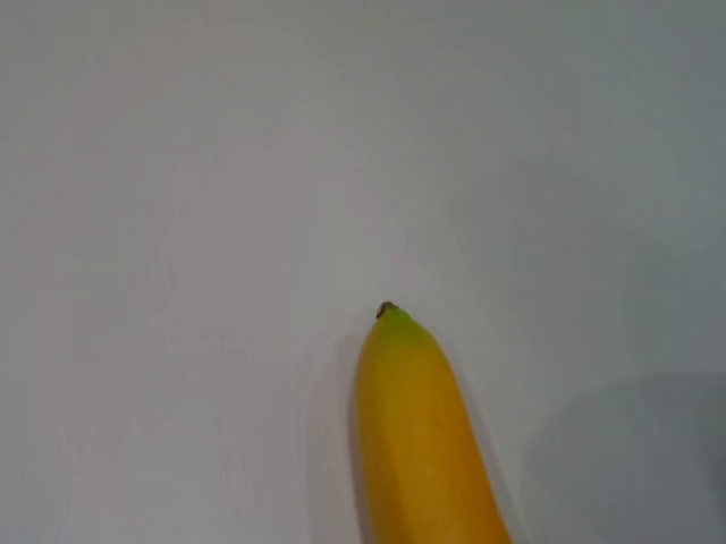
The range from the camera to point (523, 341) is 257 mm.
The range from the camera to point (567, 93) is 359 mm.
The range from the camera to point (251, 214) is 276 mm.
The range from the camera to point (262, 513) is 206 mm.
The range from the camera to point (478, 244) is 284 mm.
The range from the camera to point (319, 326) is 248 mm.
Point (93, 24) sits 337 mm from the camera.
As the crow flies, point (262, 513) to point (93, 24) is 253 mm.
